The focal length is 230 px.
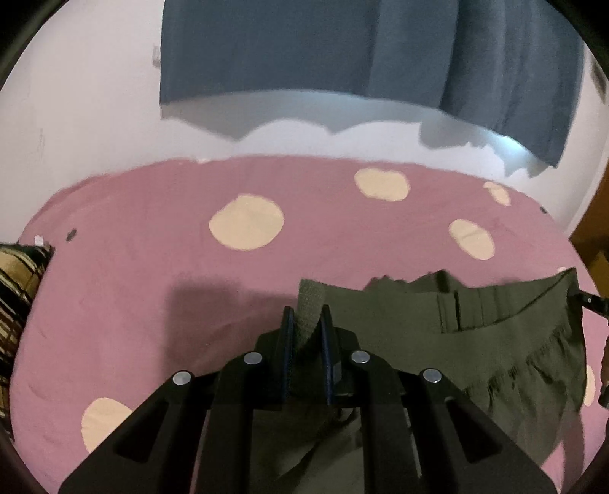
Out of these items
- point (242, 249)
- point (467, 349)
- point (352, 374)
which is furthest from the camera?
point (242, 249)

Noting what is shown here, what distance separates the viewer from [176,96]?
15.62 inches

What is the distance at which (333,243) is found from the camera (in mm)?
310

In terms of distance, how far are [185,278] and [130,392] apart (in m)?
0.156

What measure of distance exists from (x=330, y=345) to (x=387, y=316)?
0.428ft

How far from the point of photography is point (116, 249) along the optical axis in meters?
0.270

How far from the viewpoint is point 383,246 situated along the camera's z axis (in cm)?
31.6

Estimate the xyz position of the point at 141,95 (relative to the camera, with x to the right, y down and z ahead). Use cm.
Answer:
(-44.3, -42.5, 39.5)

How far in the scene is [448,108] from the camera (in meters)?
0.442

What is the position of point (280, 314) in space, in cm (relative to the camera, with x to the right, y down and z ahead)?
(-2.7, 6.5, 24.2)

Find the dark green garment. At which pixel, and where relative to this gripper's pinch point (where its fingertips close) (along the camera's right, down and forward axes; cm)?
[475, 342], offset (17.0, 5.4, 4.4)

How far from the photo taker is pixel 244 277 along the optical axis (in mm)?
266

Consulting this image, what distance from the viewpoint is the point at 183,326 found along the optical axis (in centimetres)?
21.8

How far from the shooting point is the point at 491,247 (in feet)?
1.116

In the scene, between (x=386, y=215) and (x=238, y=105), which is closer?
(x=386, y=215)

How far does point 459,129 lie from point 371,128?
323 mm

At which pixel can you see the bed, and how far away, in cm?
(152, 266), 26.0 cm

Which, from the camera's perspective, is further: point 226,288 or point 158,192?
point 158,192

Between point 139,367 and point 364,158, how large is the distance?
0.710 meters
